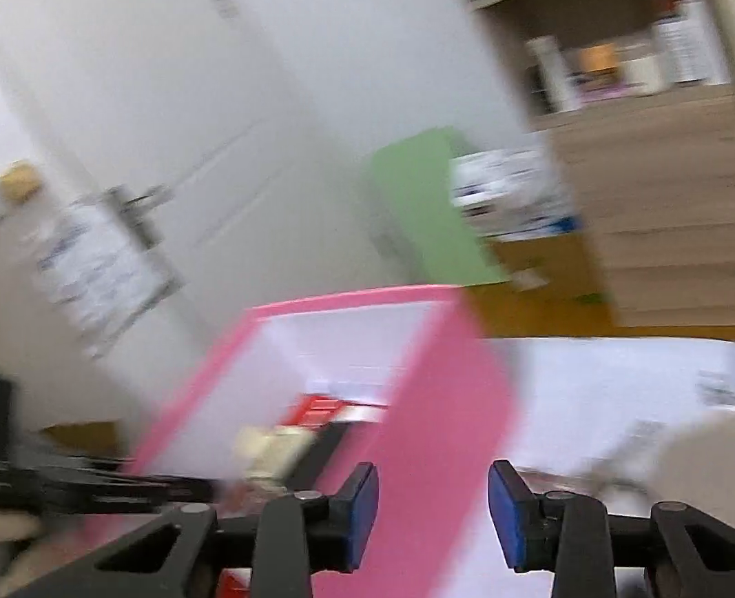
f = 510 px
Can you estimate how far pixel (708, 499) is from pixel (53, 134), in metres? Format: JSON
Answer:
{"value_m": 1.464}
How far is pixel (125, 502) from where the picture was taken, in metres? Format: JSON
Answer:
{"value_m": 0.260}
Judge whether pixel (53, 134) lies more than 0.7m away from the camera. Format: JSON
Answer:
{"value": true}
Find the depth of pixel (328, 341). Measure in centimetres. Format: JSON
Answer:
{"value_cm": 41.2}
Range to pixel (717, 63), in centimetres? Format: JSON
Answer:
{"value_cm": 76.0}
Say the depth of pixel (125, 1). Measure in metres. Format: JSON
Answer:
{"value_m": 1.260}
